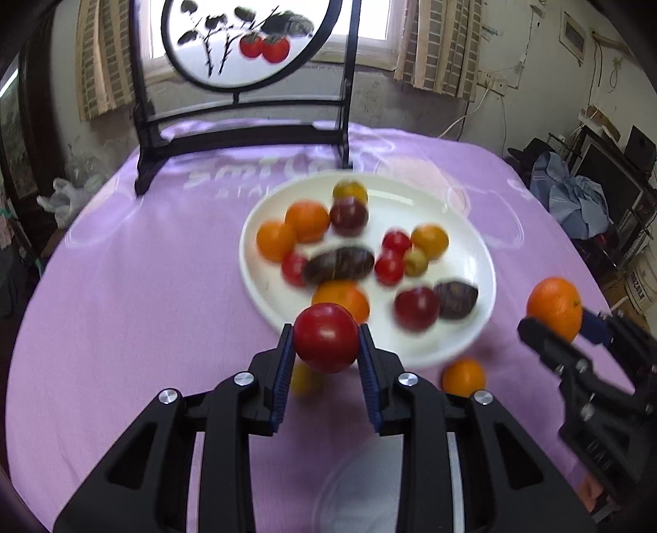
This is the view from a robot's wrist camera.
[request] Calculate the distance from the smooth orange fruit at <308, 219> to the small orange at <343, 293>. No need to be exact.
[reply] 91 millimetres
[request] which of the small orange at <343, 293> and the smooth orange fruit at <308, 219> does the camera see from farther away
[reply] The smooth orange fruit
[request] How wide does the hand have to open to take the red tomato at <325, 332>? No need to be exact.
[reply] 29 millimetres
